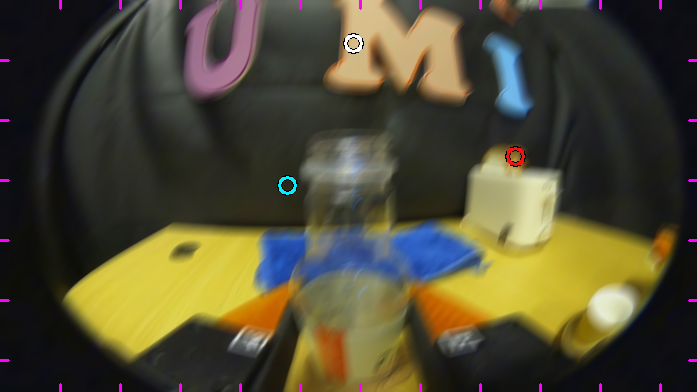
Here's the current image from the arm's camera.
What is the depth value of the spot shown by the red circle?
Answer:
14.0 inches
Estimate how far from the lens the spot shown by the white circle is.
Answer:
14.0 inches
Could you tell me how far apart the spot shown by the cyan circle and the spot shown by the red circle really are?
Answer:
18.7 inches
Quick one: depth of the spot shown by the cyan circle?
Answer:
17.0 inches
